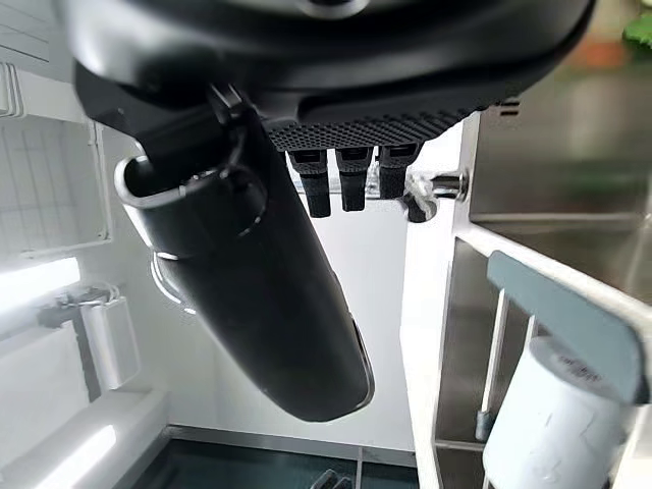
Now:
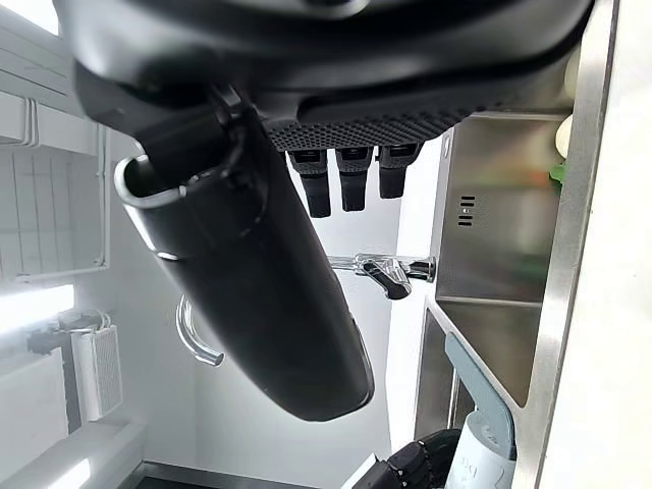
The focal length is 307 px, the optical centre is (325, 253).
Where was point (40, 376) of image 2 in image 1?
[54, 349]
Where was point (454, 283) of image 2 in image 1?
[494, 198]
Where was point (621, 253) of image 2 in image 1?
out of view
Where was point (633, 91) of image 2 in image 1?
out of view
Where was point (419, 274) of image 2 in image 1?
[445, 192]
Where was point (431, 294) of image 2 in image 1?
[463, 216]
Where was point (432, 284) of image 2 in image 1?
[464, 202]
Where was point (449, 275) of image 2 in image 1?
[487, 188]
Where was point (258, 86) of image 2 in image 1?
on the gripper
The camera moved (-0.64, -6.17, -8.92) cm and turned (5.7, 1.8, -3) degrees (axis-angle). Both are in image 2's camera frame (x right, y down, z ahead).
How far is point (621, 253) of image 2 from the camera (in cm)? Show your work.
In image 1: out of view, so can't triangulate
Estimated depth ≈ 13.4 cm
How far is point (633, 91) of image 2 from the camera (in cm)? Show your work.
In image 1: out of view, so can't triangulate
Estimated depth ≈ 13.2 cm
